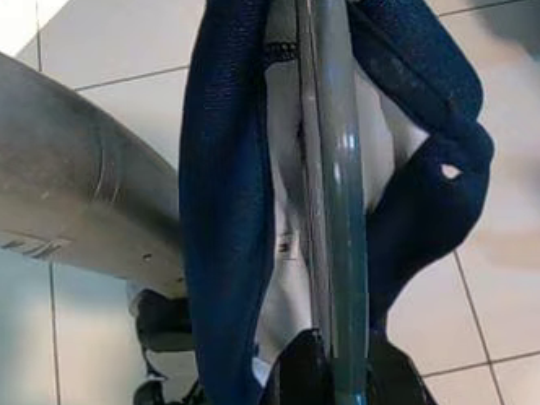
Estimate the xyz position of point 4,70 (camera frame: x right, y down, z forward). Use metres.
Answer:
(-0.127, -0.062, 0.319)

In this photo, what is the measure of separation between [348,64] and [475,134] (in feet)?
0.387

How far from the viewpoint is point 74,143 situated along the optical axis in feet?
1.124

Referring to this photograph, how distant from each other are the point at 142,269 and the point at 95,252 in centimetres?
4.5

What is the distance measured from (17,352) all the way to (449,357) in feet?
1.845

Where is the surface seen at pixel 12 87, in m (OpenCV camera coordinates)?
(-0.123, -0.055, 0.319)

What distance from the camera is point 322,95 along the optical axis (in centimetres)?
7.7

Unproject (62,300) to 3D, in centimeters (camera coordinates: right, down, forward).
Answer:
(-28.1, 13.4, 88.2)

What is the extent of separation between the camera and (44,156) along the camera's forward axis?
32.9 cm

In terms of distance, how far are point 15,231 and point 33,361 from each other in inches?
21.62

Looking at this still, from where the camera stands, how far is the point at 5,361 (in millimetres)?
844

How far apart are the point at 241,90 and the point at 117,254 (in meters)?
0.277

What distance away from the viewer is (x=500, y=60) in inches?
38.50

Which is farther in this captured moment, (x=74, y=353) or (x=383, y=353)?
(x=74, y=353)

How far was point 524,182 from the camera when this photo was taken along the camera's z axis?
35.05 inches

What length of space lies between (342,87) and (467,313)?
0.796 m

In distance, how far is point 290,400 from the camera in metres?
0.078

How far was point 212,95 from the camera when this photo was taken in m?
0.153

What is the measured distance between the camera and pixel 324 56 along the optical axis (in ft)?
0.251
